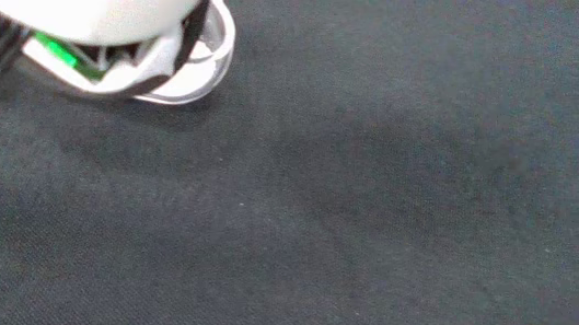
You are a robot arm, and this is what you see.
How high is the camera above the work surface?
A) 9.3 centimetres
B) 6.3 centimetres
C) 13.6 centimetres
C

